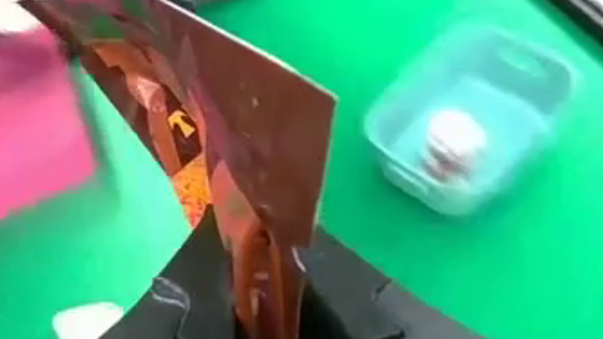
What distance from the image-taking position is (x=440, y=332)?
6.7cm

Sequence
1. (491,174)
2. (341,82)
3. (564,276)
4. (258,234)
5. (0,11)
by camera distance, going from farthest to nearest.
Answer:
(0,11)
(341,82)
(491,174)
(564,276)
(258,234)

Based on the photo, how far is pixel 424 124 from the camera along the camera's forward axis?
53.7 centimetres

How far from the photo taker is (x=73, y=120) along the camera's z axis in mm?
582

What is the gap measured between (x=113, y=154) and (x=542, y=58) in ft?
1.279

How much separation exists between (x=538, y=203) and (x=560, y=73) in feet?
0.340

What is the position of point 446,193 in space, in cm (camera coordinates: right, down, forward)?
(10.3, 1.6, 45.6)

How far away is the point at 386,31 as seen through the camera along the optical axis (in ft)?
2.027

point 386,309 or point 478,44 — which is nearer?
point 386,309

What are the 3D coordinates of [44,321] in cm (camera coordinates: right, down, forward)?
(-21.5, 12.8, 47.3)

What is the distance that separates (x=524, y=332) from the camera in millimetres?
440

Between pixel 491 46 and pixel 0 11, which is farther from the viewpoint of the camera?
pixel 0 11

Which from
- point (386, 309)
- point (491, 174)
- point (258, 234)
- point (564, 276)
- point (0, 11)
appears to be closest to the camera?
point (386, 309)

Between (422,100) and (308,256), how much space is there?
0.462 meters

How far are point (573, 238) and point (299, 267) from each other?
0.441m

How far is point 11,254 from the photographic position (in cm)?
51.1

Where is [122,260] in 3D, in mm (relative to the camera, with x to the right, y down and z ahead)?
(-156, 79, 500)

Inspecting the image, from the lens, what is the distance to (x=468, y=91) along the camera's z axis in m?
0.553

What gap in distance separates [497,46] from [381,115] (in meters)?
0.123

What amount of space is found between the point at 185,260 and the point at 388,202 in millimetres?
435

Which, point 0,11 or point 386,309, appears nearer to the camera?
point 386,309

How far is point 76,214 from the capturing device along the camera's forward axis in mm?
530

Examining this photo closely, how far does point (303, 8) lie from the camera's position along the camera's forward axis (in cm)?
65.3
